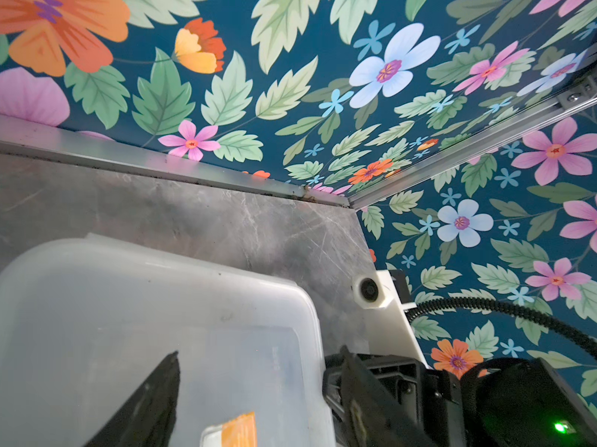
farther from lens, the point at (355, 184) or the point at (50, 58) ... The point at (355, 184)
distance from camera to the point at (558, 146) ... 19.1 inches
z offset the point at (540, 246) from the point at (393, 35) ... 10.5 inches
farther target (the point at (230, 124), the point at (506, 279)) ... The point at (506, 279)
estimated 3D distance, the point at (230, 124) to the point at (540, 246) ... 22.2 inches
